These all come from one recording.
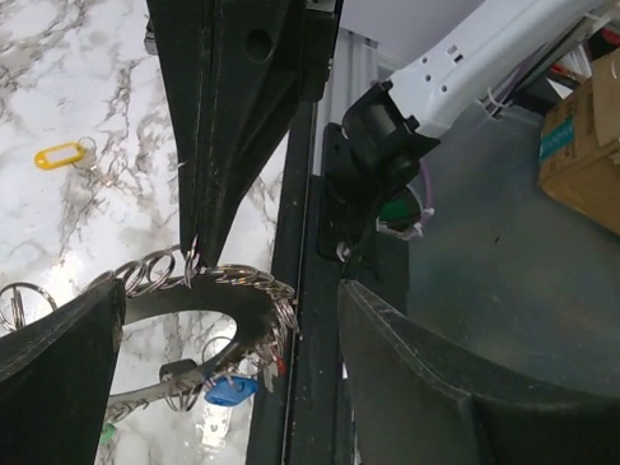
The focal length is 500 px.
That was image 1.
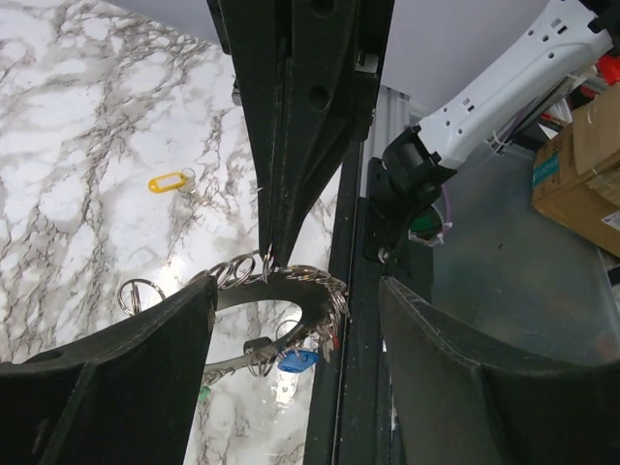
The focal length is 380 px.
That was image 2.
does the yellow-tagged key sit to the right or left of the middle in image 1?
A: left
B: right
A: left
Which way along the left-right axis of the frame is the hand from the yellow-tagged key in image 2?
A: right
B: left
A: right
